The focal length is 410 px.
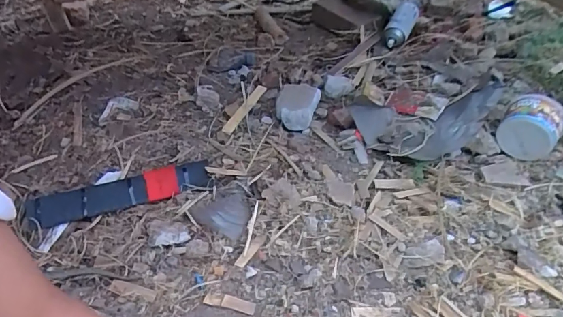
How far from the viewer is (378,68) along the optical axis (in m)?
1.00

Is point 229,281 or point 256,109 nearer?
point 229,281

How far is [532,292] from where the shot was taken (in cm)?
52.6

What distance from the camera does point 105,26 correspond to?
1.20m

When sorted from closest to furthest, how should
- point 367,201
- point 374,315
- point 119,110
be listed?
point 374,315, point 367,201, point 119,110

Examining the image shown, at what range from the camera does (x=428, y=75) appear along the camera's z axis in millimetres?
944

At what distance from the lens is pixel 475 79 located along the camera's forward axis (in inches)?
35.96

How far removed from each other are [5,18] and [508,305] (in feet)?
4.79

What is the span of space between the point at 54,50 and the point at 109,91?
29.5 cm

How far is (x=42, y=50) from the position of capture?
43.42 inches

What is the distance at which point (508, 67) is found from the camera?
0.96 m

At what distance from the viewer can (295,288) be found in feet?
1.86

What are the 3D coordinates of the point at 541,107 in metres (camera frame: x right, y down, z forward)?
(0.442, -0.087, 0.703)

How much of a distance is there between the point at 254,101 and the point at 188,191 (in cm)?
29.9

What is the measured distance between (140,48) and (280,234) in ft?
2.31

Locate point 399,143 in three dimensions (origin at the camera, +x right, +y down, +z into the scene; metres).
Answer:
(0.228, -0.029, 0.797)

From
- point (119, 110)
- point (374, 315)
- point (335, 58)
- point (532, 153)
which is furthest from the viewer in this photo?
point (335, 58)

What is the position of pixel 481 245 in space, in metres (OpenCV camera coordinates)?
(0.287, 0.125, 0.592)

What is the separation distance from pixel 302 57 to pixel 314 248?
59.0 cm

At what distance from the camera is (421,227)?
24.86 inches

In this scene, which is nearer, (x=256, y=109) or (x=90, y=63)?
(x=256, y=109)

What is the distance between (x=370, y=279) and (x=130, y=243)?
356mm

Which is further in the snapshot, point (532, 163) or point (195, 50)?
point (195, 50)
